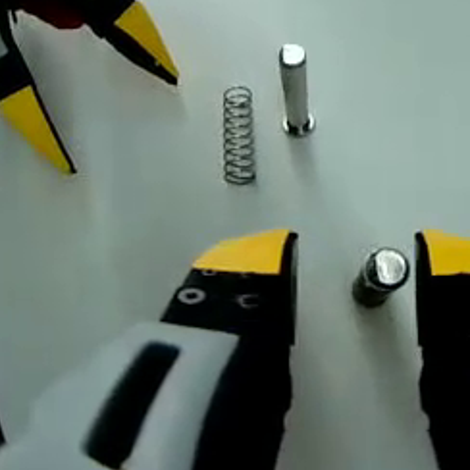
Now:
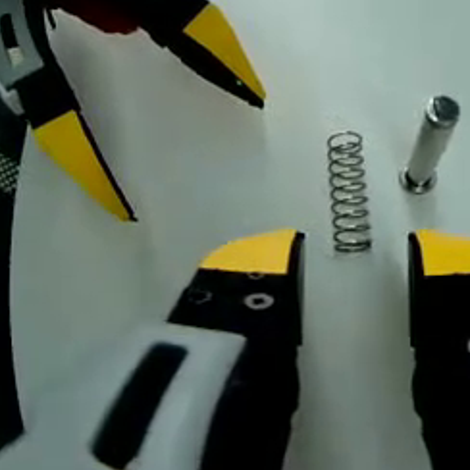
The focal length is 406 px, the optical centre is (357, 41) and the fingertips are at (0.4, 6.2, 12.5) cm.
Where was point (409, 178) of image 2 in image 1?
[290, 123]
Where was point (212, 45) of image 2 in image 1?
[137, 34]
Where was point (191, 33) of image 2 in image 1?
[121, 26]
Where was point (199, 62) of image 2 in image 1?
[127, 49]
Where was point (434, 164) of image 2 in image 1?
[309, 111]
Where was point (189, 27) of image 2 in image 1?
[119, 21]
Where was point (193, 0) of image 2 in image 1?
out of view
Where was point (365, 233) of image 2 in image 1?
[250, 168]
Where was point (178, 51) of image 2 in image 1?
[111, 40]
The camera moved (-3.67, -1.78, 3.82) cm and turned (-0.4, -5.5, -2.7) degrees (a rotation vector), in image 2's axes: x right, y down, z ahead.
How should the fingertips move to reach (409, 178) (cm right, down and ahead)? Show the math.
Same point in image 1: (290, 123)
Lens distortion: small
Corrected for the turn = (290, 123) rotated by (0.4, 5.5, 2.7) degrees = (326, 117)
Disparity in x = 326 - 409 = -83 px
Pixels from centre = 326 - 357 = -31 px
Depth = (focal length * move right - pixels from centre * move ahead) / disparity = (406 * (-3.67) - (-31) * 3.82) / (-83) = (-1490.02 - (-118.42)) / (-83) = -1371.6 / (-83) = 16.5 cm
Right of the camera: about 2.2 cm
Down from the camera: about 5.8 cm
Offset = (right, down, depth) - fingertips = (2.2, 5.8, 16.5) - (0.4, 6.2, 12.5) = (1.8, -0.4, 4.0) cm
Would closing now pinch that exact spot? no
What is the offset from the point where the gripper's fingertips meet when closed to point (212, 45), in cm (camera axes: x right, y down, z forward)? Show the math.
Same point in image 1: (137, 34)
Lens distortion: too large to triangulate
Estimated depth: about 16.7 cm
Right of the camera: about -6.2 cm
Down from the camera: about 0.2 cm
Offset = (right, down, depth) - fingertips = (-6.2, 0.2, 16.7) - (0.4, 6.2, 12.5) = (-6.6, -6.0, 4.2) cm
Would closing now pinch that exact spot? no
